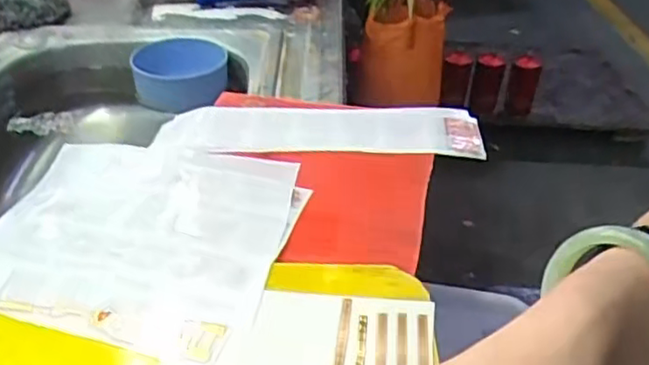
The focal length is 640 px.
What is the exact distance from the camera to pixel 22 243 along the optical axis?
0.47m

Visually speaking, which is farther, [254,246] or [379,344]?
[254,246]

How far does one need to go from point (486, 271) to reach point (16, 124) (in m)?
1.18

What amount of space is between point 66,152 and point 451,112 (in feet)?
1.20

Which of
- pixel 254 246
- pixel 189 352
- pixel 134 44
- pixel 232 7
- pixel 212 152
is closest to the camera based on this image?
pixel 189 352

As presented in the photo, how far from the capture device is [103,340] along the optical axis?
0.39 meters

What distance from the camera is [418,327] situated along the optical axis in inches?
15.62

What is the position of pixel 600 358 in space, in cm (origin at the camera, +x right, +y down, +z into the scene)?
(8.8, 5.6, 20.5)

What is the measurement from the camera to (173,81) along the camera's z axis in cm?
73.2

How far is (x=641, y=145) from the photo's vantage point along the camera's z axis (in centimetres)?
216.3

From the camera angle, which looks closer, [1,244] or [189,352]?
[189,352]

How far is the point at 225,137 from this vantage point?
596 mm

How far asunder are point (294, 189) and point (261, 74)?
254 millimetres

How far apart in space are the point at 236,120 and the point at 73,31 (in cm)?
32.6

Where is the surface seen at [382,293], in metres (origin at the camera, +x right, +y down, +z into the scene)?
(0.038, 0.073, 0.422)

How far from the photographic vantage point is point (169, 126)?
0.62 meters

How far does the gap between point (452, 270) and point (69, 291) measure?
1256 millimetres

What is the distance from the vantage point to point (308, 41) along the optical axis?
796mm

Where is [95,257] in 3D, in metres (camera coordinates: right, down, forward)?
(-0.158, 0.052, 0.445)

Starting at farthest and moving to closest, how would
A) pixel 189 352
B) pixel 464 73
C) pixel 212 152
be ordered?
pixel 464 73 → pixel 212 152 → pixel 189 352

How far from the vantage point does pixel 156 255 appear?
1.455ft

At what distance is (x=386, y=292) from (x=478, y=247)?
1284 millimetres

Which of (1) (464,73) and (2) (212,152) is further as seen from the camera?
(1) (464,73)
